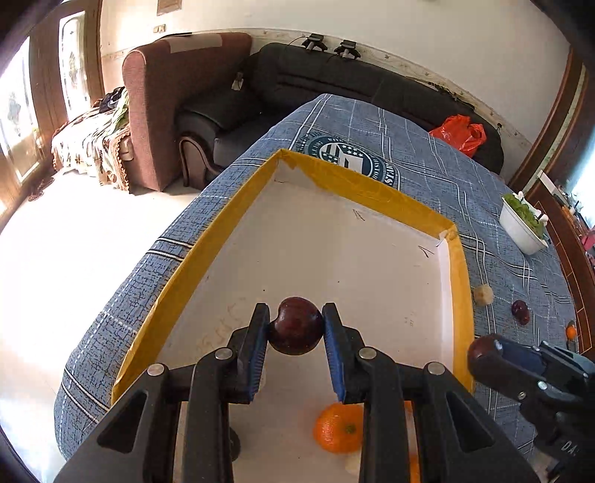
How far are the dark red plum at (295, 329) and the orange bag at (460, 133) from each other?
121.6 centimeters

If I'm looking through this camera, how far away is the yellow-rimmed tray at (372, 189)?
24.3 centimeters

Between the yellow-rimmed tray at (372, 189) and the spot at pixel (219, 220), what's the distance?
17.0 centimeters

